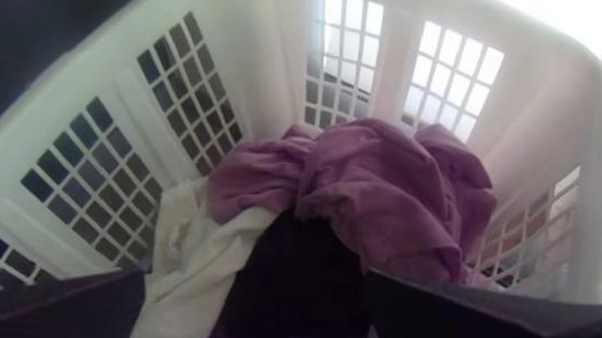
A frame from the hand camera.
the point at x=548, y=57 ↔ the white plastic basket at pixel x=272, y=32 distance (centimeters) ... 28.1
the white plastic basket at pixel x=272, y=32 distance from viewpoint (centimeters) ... 40.1
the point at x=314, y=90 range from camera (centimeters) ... 44.5
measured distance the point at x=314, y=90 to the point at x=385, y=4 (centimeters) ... 14.8
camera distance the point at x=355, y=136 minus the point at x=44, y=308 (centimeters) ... 30.6
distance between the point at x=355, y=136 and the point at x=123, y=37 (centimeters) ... 22.6
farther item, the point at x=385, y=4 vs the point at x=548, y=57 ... point at x=385, y=4
